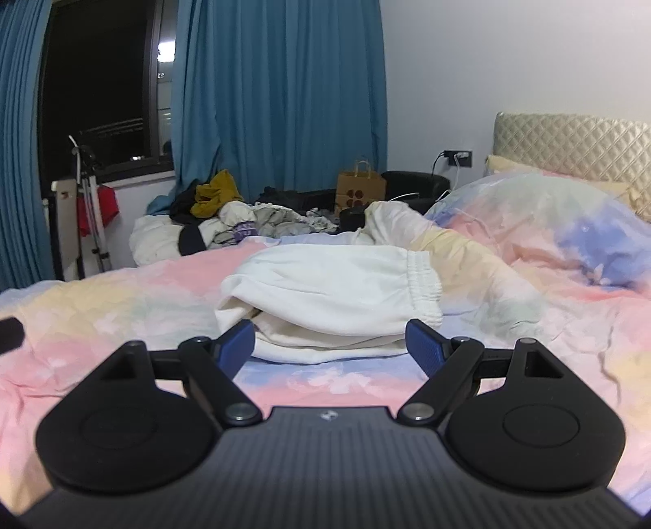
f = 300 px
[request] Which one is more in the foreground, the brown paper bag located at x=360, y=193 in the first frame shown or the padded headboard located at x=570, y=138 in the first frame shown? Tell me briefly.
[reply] the padded headboard
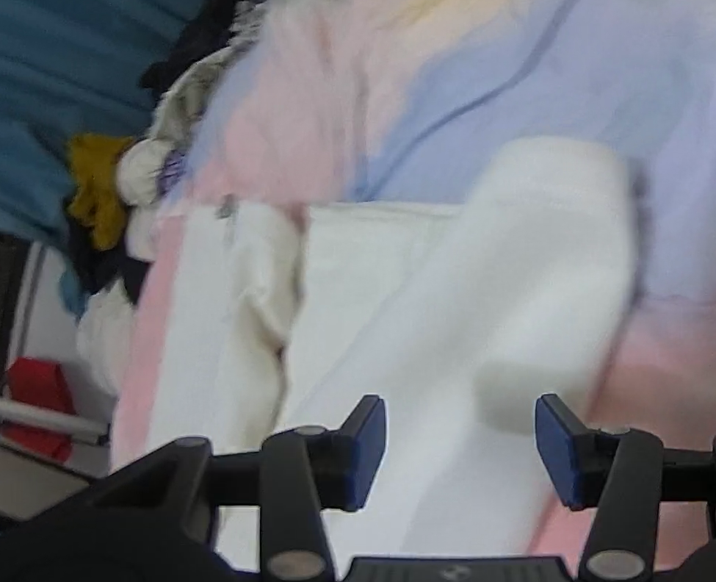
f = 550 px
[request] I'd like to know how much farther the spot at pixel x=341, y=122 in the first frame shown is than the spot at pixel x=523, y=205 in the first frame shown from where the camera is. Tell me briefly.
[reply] Around 1.26 m, I think.
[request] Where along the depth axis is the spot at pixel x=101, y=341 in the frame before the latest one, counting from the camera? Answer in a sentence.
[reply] The camera is 0.40 m from the spot at pixel x=101, y=341 in the frame before the latest one.
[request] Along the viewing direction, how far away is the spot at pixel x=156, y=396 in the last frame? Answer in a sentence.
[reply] It's 0.51 m away.
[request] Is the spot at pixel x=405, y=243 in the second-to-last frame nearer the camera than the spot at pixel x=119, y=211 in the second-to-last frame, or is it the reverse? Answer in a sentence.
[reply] The spot at pixel x=405, y=243 in the second-to-last frame is nearer the lens.
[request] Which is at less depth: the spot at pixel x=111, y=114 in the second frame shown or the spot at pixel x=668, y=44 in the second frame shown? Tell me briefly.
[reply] The spot at pixel x=668, y=44 in the second frame shown.
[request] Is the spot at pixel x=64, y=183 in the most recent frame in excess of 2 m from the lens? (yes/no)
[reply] no
